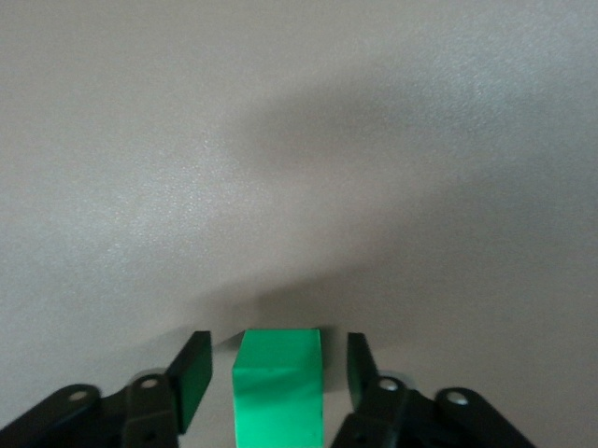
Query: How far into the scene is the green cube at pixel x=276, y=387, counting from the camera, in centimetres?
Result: 13.8 centimetres
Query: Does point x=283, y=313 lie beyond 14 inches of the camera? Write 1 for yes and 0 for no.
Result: 0
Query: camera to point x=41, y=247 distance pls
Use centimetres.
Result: 16.4 centimetres
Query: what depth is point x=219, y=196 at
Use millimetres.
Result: 160 millimetres
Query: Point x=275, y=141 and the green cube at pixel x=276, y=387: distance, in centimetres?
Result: 10.0 centimetres
